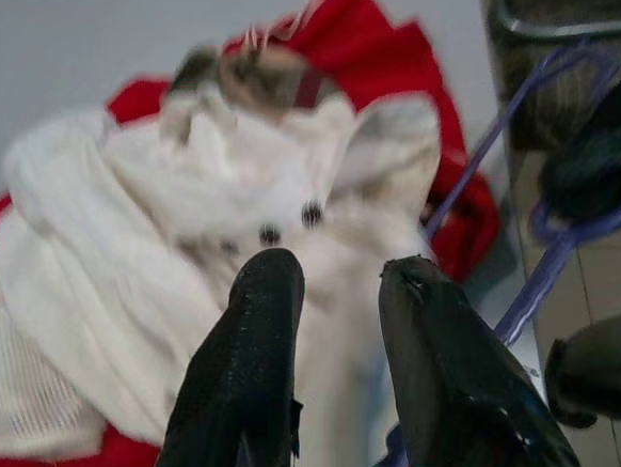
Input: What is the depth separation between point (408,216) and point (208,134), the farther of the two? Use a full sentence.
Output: Along the optical axis, point (208,134) lies beyond point (408,216) by 43 millimeters.
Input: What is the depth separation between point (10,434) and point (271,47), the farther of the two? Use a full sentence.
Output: Along the optical axis, point (271,47) lies beyond point (10,434) by 131 millimeters.
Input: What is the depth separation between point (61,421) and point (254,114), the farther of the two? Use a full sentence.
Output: Along the optical axis, point (254,114) lies beyond point (61,421) by 72 millimeters.
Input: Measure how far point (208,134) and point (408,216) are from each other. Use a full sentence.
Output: The vector from point (208,134) to point (408,216) has a length of 137 millimeters.
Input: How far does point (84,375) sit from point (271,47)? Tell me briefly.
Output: Straight-line distance, point (271,47) to point (84,375): 270 millimeters.
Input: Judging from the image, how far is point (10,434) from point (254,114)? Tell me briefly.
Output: Between point (10,434) and point (254,114), the distance is 226 millimeters.
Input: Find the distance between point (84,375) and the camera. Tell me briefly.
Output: The camera sees point (84,375) at a depth of 224 millimeters.
